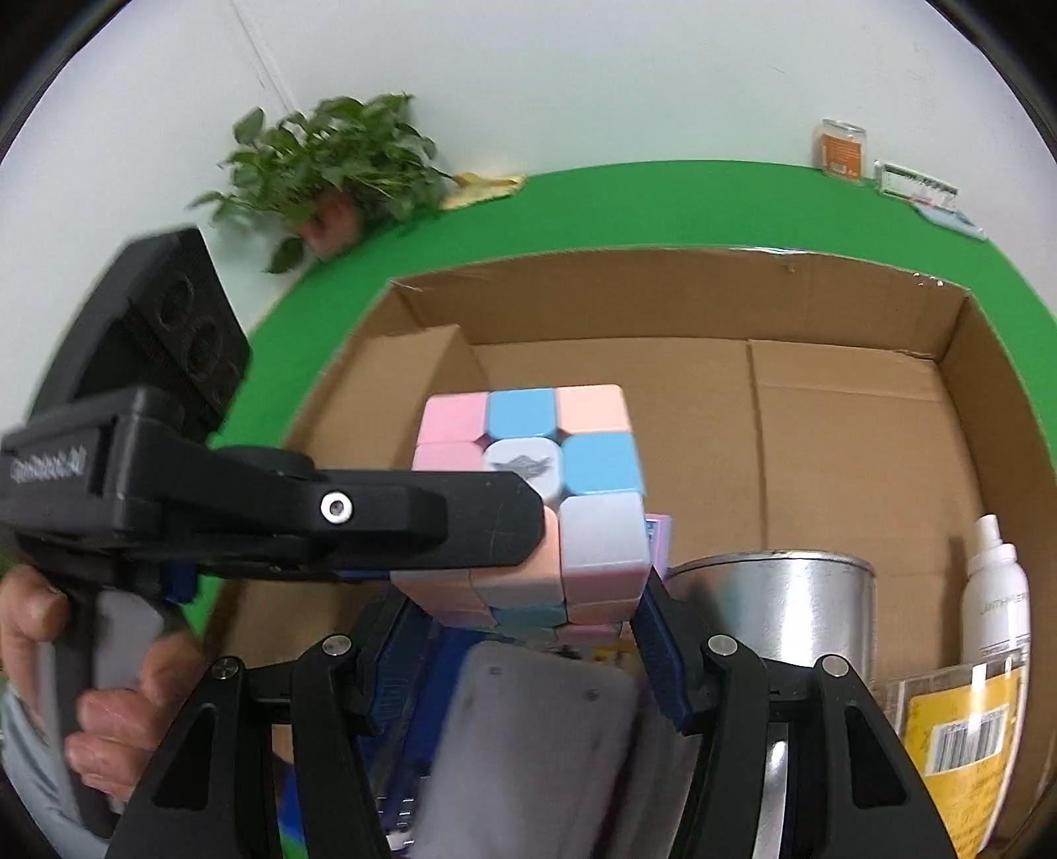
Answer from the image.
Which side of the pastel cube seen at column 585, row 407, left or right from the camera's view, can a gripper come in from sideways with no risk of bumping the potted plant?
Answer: right
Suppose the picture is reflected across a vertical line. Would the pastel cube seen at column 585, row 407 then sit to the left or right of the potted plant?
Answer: left
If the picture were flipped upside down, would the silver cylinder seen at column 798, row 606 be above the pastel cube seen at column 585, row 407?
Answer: yes
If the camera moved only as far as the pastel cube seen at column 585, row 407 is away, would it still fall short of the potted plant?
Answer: yes
